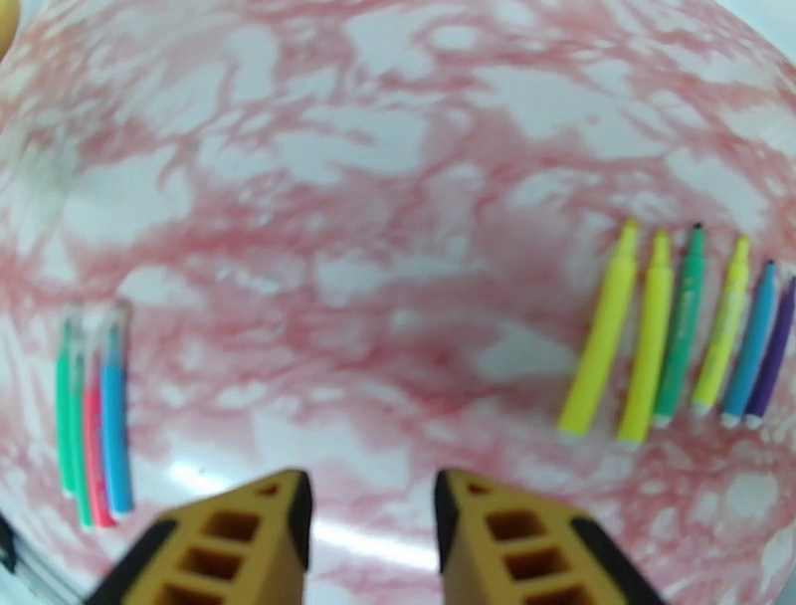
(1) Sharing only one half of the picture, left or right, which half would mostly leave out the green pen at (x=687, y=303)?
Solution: left
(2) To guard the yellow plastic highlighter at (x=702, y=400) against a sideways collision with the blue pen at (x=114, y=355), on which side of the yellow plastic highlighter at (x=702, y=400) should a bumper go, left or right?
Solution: left
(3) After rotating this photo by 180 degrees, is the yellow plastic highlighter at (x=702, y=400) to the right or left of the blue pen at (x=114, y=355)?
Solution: left
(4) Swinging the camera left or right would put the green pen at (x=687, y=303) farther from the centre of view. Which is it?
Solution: left
